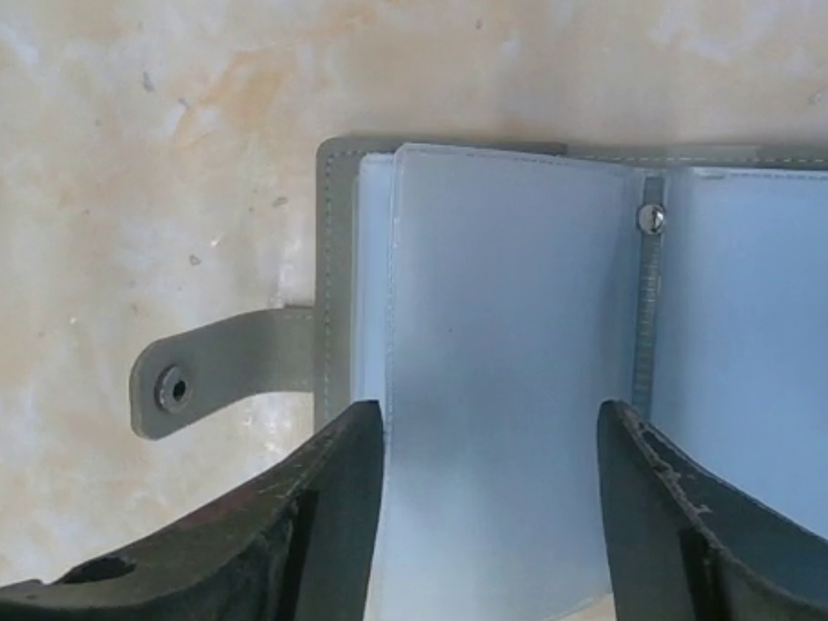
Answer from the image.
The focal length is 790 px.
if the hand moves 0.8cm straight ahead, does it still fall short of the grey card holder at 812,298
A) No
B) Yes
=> B
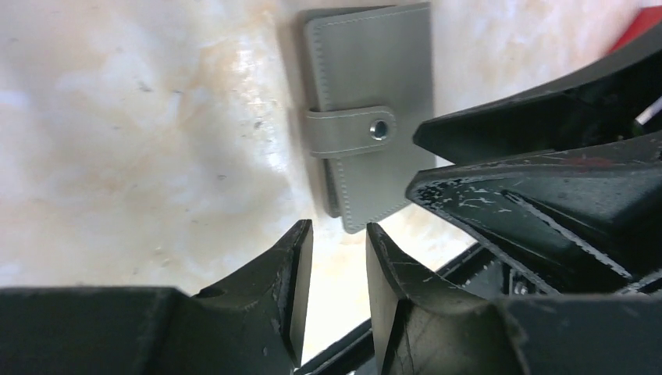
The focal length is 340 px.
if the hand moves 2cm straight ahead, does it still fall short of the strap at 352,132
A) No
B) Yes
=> B
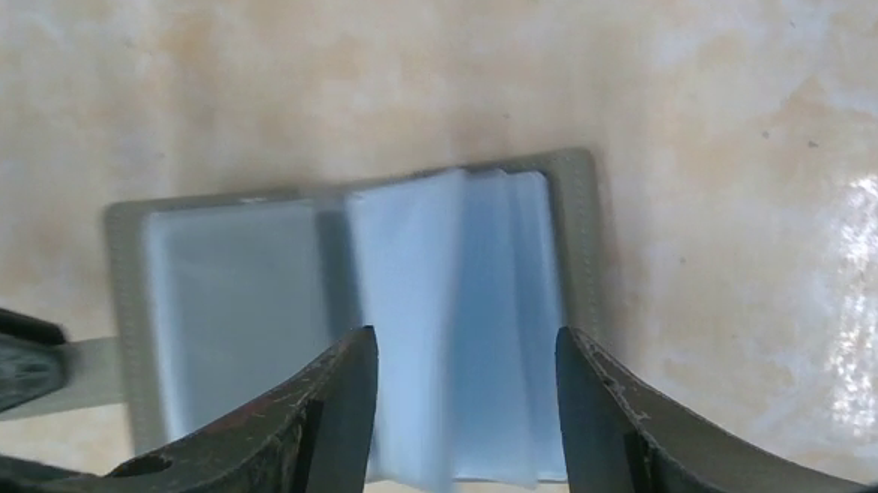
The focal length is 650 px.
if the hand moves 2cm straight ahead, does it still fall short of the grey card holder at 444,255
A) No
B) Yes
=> B
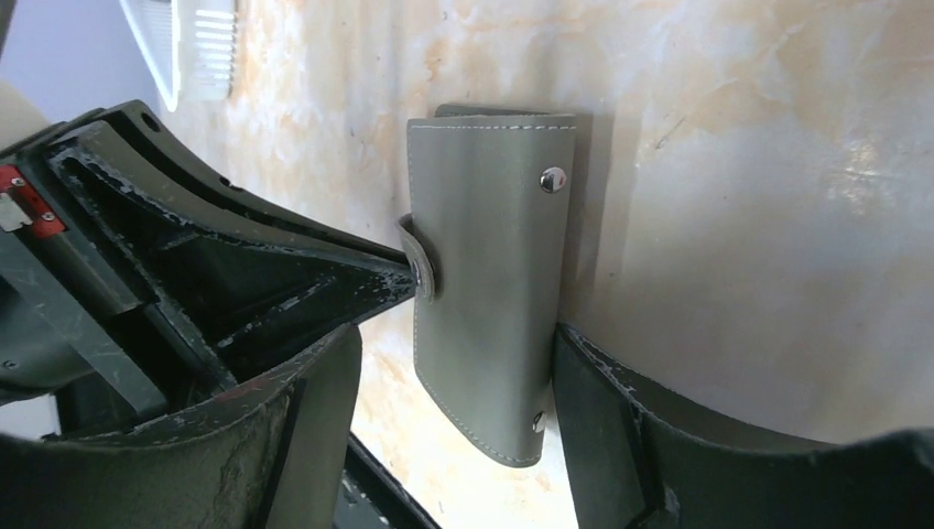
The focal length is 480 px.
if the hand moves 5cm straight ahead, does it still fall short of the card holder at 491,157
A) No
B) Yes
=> A
